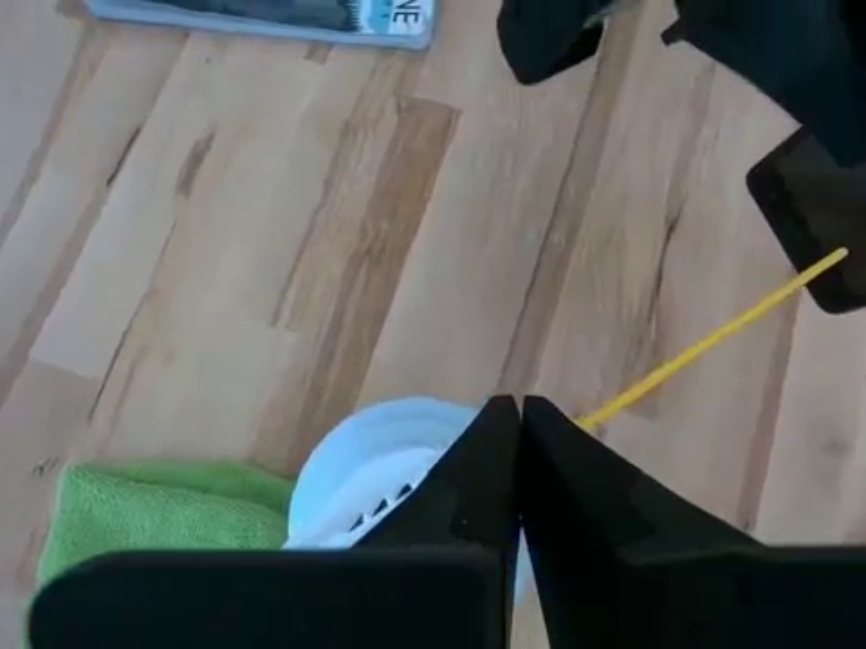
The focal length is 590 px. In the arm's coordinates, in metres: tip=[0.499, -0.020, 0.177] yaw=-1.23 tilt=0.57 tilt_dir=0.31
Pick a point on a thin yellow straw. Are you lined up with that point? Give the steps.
Thin yellow straw: at (720, 334)
Where the gripper would land: (473, 437)
Offset right in the image ≈ 0.125 m
Offset up in the image ≈ 0.051 m
Image right, in the arm's axes = (cos(yaw), sin(yaw)) = (cos(-1.23), sin(-1.23)) = (0.334, -0.942)
Image up, in the arm's axes = (-sin(yaw), cos(yaw)) = (0.942, 0.334)
Move = offset right × image right + offset up × image up = 0.125 × (0.334, -0.942) + 0.051 × (0.942, 0.334) = (0.090, -0.101) m
New position = tip + move = (0.499, -0.020) + (0.090, -0.101) = (0.589, -0.121) m
Length of the move = √(0.090² + (-0.101)²) = 0.135 m
Lined up (within 0.02 m)? 0.135 ≥ 0.02, so no
